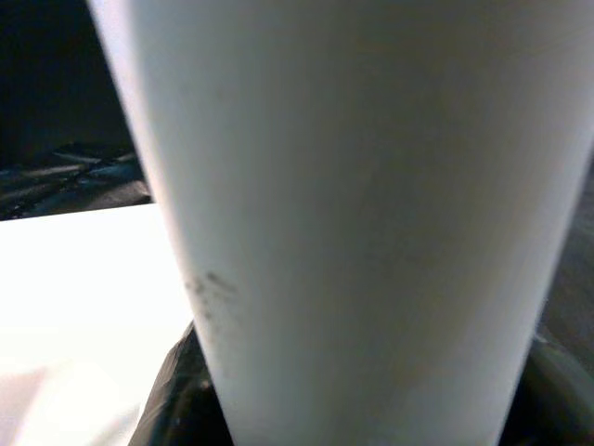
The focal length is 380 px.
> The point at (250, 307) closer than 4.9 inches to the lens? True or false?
true
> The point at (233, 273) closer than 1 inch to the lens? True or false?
false
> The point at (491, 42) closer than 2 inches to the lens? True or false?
true
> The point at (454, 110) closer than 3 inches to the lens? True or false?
true
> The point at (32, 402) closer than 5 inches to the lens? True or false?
false
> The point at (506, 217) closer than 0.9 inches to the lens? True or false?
false
